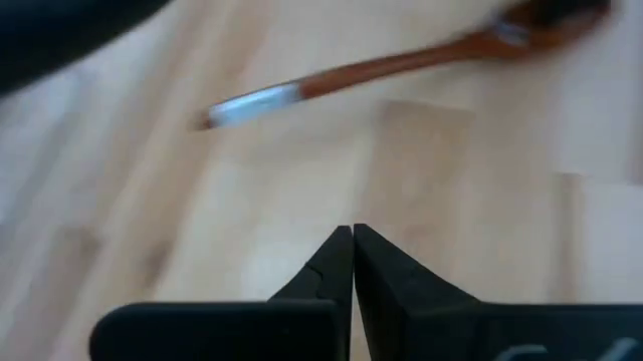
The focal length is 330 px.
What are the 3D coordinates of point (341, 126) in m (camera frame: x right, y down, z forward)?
(0.009, -0.031, 0.179)

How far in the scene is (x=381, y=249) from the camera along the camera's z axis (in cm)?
8.5

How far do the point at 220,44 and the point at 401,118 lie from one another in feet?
0.43

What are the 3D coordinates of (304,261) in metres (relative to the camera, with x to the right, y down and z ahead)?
(-0.009, 0.038, 0.158)

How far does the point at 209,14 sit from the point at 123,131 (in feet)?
0.33

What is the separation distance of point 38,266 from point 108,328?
0.21 m

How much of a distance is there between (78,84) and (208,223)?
15.5 centimetres

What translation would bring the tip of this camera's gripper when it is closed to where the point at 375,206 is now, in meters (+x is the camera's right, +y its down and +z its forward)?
(0.015, -0.008, 0.051)

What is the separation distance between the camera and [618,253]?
0.14 metres

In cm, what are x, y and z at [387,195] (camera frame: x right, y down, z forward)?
(3.1, 0.6, 16.1)

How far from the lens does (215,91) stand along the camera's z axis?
20.3 centimetres

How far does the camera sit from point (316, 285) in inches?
2.59

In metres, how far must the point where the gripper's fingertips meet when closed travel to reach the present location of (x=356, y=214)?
0.05

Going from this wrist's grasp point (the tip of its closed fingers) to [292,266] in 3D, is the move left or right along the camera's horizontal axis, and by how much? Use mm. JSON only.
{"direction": "left", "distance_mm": 25}

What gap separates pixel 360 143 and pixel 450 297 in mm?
121

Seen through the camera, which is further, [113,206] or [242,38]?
[242,38]

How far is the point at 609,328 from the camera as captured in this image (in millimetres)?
36

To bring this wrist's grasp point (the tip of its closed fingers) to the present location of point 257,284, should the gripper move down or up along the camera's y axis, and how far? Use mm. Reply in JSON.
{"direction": "down", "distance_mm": 30}

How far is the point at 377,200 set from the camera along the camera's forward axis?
16.2cm

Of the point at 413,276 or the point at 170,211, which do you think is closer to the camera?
the point at 413,276

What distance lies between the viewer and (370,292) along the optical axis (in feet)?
0.26

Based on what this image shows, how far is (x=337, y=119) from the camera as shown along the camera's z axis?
18.1 cm

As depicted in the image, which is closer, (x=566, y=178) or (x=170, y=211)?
(x=566, y=178)

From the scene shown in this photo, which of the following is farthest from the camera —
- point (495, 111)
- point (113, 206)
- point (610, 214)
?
point (113, 206)

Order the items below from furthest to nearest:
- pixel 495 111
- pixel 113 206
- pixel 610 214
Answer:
pixel 113 206
pixel 495 111
pixel 610 214

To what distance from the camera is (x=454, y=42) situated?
0.588 ft

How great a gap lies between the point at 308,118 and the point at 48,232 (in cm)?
16.9
